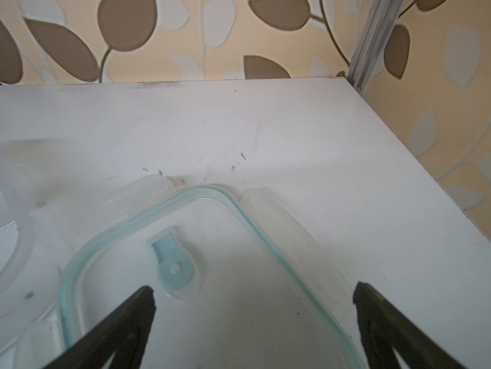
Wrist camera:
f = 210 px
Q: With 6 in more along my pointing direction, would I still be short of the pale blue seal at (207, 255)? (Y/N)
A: N.
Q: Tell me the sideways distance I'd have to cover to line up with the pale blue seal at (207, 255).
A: 4.0 cm left, approximately.
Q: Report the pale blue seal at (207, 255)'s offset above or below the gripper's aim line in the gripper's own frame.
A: It's 5.0 cm down in the gripper's frame.
